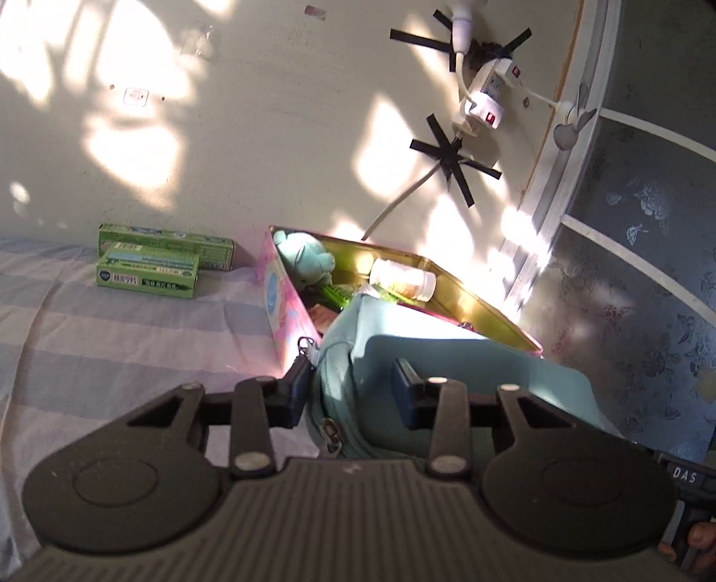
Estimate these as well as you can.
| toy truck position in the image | no toy truck in this image |
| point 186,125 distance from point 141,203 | 0.123 metres |
